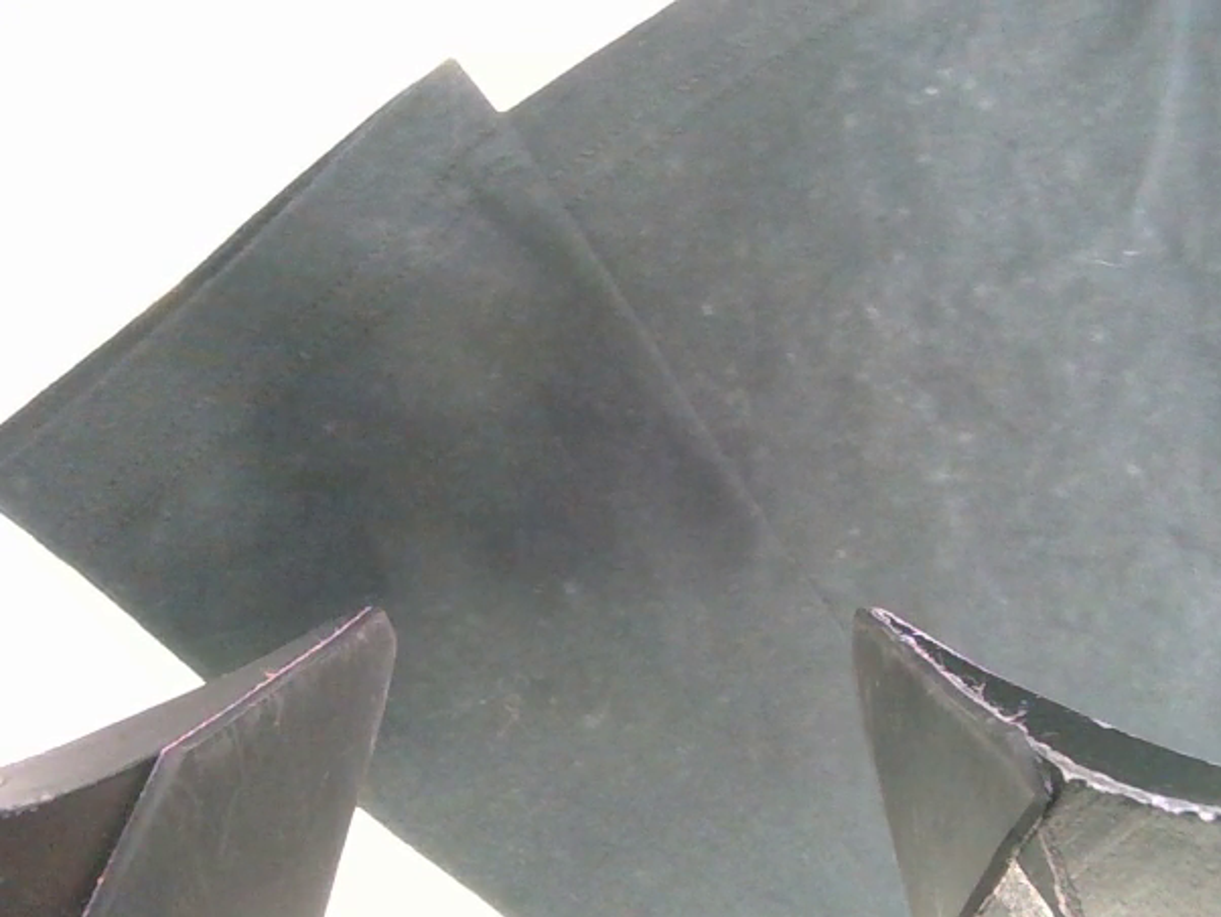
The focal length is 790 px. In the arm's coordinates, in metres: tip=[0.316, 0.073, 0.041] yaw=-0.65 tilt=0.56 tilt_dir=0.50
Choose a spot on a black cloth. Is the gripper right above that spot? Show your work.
Black cloth: at (822, 309)
Spot straight below the gripper: (594, 570)
Offset right in the picture ~ 0.051 m
Offset up in the picture ~ 0.054 m
Picture right, in the arm's axes = (cos(yaw), sin(yaw)) = (cos(-0.65), sin(-0.65)) = (0.796, -0.605)
Picture up, in the arm's axes = (-sin(yaw), cos(yaw)) = (0.605, 0.796)
Move = offset right * picture right + offset up * picture up = 0.051 * (0.796, -0.605) + 0.054 * (0.605, 0.796) = (0.073, 0.012) m
Goal = tip + move = (0.316, 0.073) + (0.073, 0.012) = (0.389, 0.085) m
Length of the move = sqrt(0.073**2 + 0.012**2) = 0.074 m
Lined up (within 0.02 m)? 0.074 >= 0.02, so no
